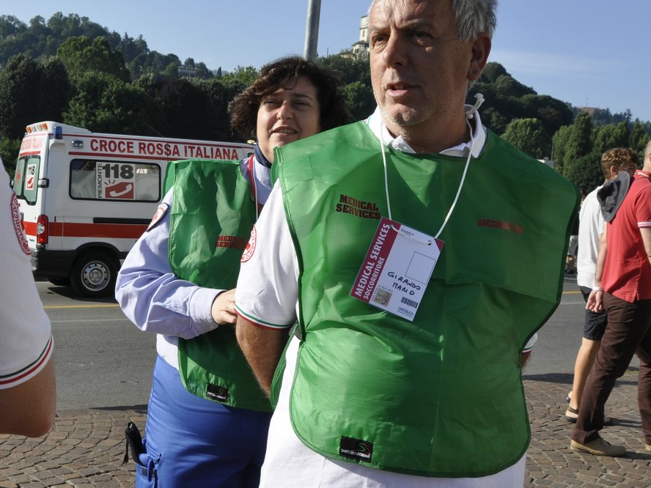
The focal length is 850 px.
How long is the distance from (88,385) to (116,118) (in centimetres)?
5013

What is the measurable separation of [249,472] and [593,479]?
11.5ft

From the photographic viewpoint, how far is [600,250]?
21.5 feet

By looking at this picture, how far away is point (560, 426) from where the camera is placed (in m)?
6.80

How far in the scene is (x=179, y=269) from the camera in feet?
9.33

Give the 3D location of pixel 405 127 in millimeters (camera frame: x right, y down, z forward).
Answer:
(188, -280, 2068)

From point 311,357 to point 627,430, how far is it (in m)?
5.46

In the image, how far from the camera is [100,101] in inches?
2211

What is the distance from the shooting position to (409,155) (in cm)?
207

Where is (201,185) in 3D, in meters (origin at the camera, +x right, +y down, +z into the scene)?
(-0.42, -0.20, 2.88)

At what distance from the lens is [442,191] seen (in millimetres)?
2007

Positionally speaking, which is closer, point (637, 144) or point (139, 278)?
point (139, 278)

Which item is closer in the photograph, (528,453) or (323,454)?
(323,454)

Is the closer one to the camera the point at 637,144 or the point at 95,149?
the point at 95,149

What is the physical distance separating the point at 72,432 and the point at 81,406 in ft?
3.37

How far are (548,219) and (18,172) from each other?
13.8 metres

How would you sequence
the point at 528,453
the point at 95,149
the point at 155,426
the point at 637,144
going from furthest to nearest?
the point at 637,144, the point at 95,149, the point at 528,453, the point at 155,426

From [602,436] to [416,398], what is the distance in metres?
5.20

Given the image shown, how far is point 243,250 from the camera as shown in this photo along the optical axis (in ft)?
9.10

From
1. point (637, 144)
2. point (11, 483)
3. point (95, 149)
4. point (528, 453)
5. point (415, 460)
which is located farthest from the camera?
point (637, 144)

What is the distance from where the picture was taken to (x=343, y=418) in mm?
1870

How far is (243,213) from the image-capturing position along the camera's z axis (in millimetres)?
2837

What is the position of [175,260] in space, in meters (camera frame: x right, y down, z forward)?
(-0.51, 0.06, 2.86)
